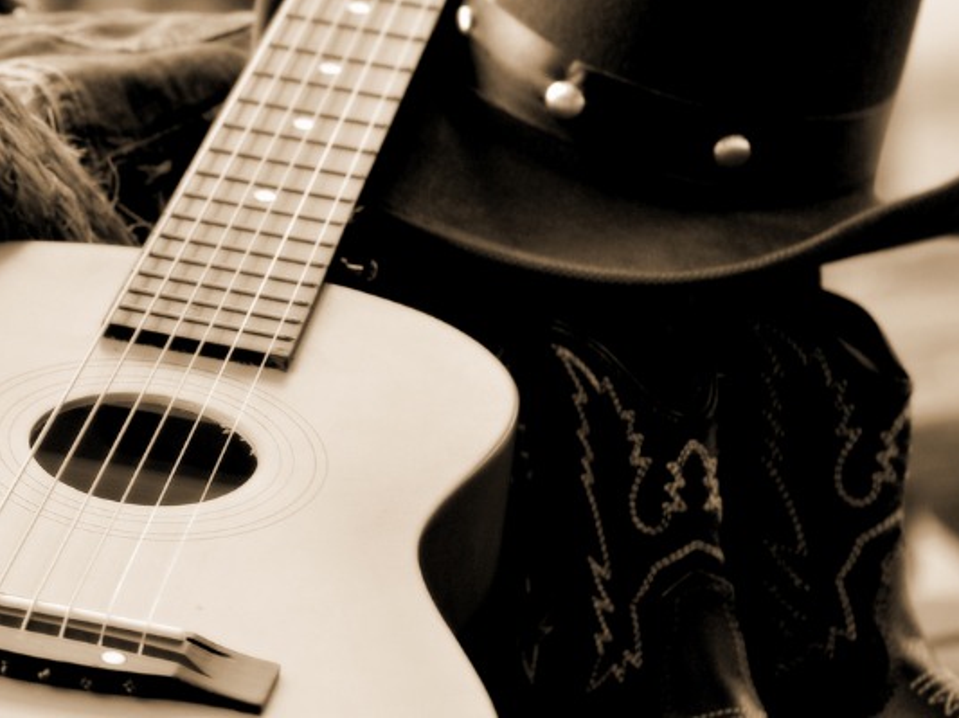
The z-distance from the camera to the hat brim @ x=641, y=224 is 107.7cm.
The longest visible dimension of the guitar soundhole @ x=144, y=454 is 9.4cm.
